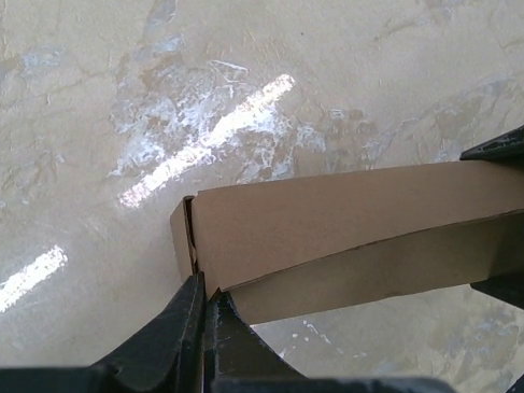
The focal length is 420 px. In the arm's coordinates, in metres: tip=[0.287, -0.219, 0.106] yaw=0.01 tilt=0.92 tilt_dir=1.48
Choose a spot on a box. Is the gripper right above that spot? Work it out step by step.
Box: at (299, 247)
Going straight down, the gripper lands at: (190, 272)
Gap right in the picture ≈ 0.027 m
Gap up in the picture ≈ 0.015 m
Picture right, in the arm's axes = (cos(yaw), sin(yaw)) = (cos(0.01), sin(0.01)) = (1.000, 0.010)
Picture up, in the arm's axes = (-sin(yaw), cos(yaw)) = (-0.010, 1.000)
Move = gap right · picture right + gap up · picture up = 0.027 · (1.000, 0.010) + 0.015 · (-0.010, 1.000) = (0.027, 0.015) m
New position = tip + move = (0.287, -0.219) + (0.027, 0.015) = (0.314, -0.204) m
Length of the move = √(0.027² + 0.015²) = 0.031 m
Lined up (within 0.02 m)? 0.031 ≥ 0.02, so no
